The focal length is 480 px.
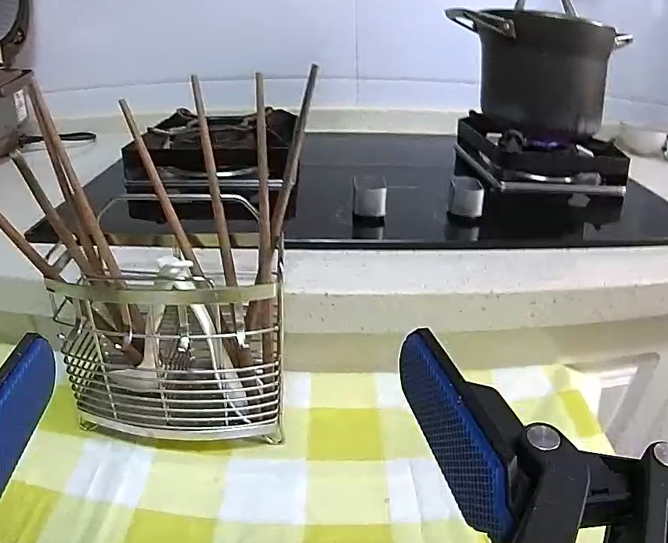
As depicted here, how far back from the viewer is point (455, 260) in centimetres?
41.6

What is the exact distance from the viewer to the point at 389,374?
431 millimetres

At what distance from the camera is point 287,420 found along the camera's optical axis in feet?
1.227

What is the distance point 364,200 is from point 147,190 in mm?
264

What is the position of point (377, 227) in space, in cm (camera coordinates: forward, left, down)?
(45.8, -4.1, -4.1)

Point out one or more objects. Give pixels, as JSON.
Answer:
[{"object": "chopsticks", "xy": [218, 180]}]

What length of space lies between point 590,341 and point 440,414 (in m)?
0.400

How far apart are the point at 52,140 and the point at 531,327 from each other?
1.376 ft

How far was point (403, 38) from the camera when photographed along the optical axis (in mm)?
827

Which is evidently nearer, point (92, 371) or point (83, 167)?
point (92, 371)

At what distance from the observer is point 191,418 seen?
12.53 inches

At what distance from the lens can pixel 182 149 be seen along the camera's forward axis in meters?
0.535

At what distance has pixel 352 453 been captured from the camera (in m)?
0.347

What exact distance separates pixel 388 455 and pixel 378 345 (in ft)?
0.321

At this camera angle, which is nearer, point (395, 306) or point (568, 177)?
point (395, 306)

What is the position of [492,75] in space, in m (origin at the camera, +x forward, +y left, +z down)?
(0.592, -0.224, -0.252)

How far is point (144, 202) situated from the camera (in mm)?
506

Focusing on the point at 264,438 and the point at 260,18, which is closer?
the point at 264,438
